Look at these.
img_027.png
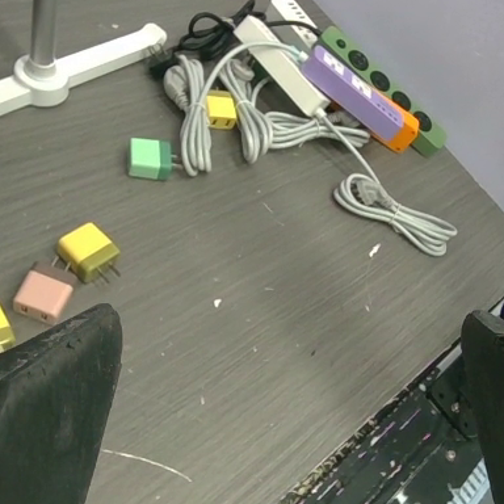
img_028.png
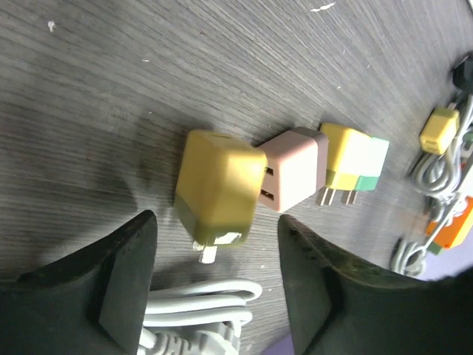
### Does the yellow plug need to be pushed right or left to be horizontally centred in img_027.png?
right

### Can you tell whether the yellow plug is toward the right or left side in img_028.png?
right

